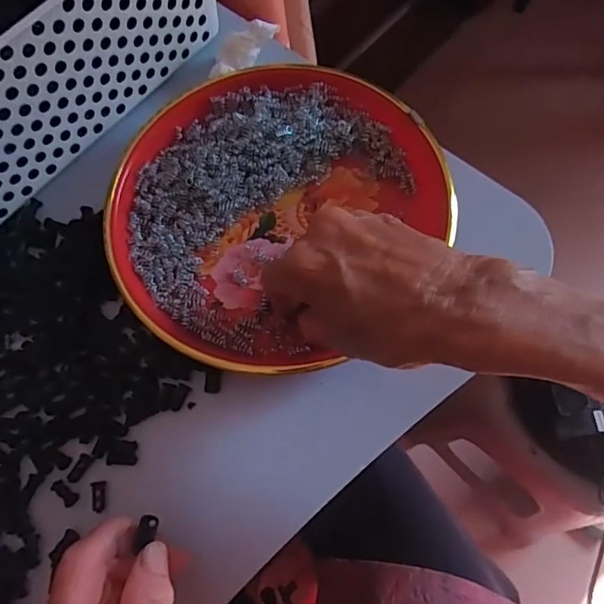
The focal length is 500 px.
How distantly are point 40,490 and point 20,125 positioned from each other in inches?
8.66

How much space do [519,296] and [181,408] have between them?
0.659 feet

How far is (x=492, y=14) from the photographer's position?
4.764 feet

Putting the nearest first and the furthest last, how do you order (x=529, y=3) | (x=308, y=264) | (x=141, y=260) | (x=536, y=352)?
(x=536, y=352)
(x=308, y=264)
(x=141, y=260)
(x=529, y=3)

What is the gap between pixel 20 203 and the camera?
1.137 feet

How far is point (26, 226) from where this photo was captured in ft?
1.138

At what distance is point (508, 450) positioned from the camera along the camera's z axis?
701 millimetres

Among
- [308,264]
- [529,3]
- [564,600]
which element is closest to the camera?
[308,264]

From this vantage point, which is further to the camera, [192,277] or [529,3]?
[529,3]

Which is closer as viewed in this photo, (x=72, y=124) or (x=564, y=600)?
(x=72, y=124)

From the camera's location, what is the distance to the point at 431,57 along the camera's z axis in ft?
4.907

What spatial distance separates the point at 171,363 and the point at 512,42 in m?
1.619

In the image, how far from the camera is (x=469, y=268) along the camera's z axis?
216 mm

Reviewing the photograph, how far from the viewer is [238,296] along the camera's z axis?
1.058 feet

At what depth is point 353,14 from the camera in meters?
1.230

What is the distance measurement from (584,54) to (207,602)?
1.784m

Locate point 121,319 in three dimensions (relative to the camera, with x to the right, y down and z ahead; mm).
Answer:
(-117, 11, 321)

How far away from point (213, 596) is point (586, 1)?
5.782 feet

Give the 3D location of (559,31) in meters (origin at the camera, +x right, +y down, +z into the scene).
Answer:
(0.765, -0.804, 1.473)

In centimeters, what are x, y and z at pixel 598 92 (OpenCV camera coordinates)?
(91.1, -64.4, 152.5)

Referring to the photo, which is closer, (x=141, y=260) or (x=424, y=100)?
(x=141, y=260)

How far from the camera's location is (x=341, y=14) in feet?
3.921

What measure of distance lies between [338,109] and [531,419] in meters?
0.500
